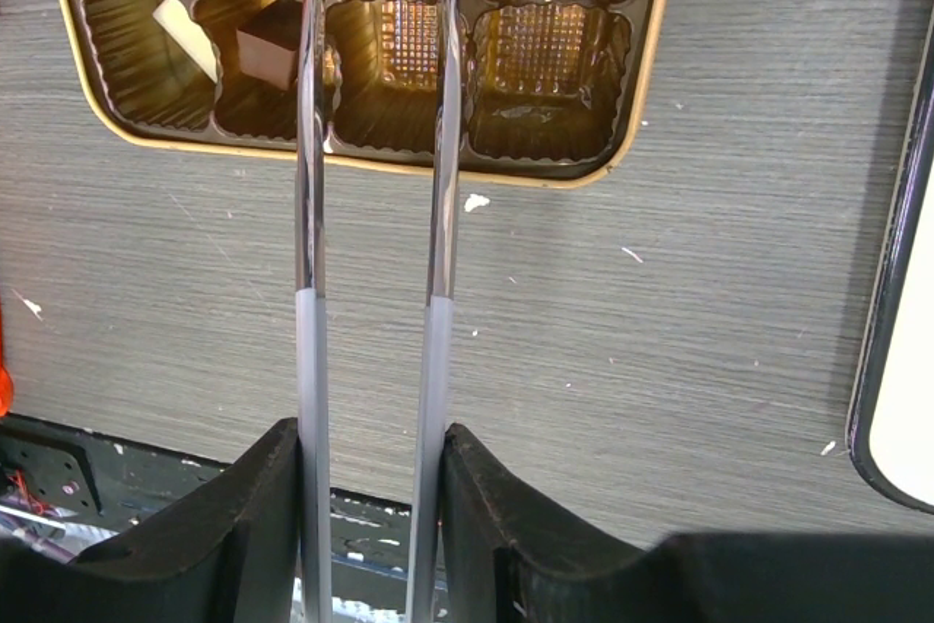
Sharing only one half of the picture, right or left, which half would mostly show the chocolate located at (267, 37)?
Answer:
left
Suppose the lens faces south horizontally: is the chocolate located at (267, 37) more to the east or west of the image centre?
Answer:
east
